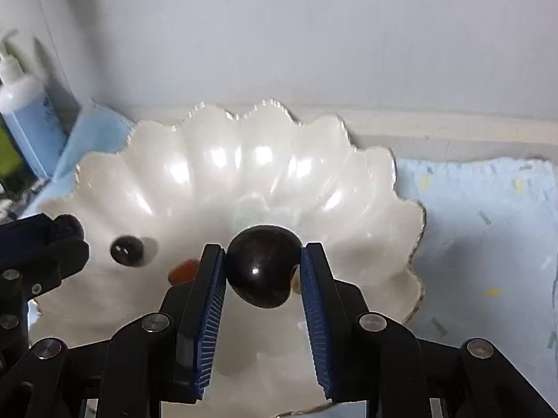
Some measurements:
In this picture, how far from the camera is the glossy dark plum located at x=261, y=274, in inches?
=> 4.6 in
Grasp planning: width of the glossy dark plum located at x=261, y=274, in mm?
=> 25 mm
